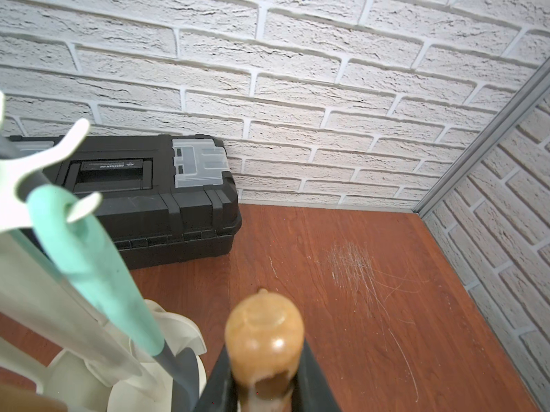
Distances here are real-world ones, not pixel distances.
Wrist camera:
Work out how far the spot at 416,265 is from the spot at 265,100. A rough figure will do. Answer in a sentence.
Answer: It's about 54 centimetres.
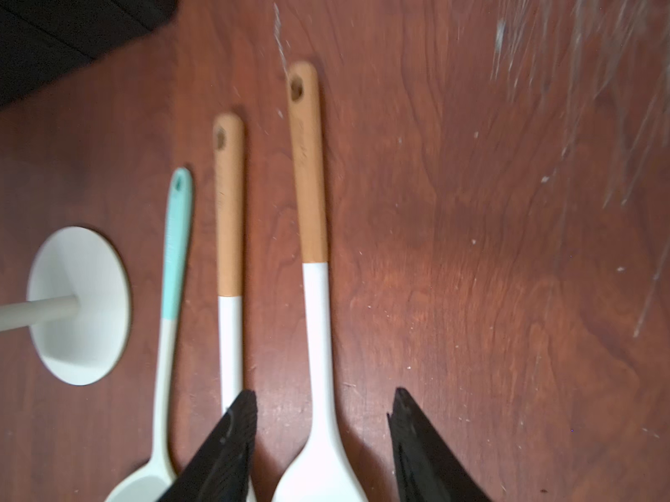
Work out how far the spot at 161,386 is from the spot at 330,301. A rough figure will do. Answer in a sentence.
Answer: It's about 15 centimetres.
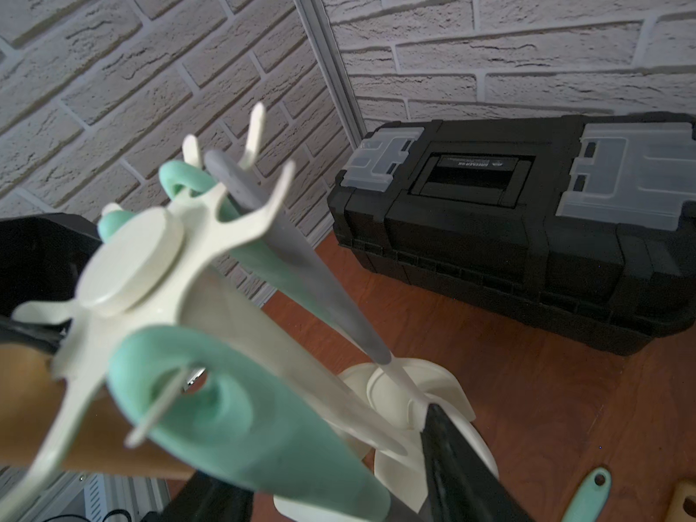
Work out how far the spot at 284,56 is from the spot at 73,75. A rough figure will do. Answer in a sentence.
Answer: It's about 33 centimetres.
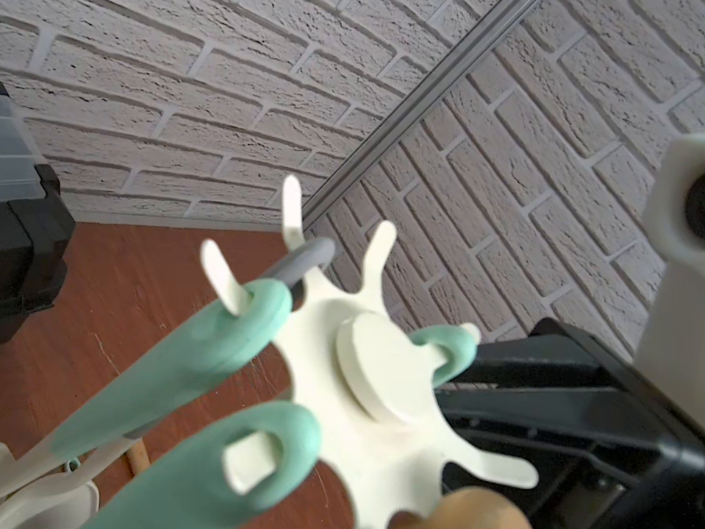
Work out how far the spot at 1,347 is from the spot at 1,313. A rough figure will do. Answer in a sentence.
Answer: It's about 10 centimetres.
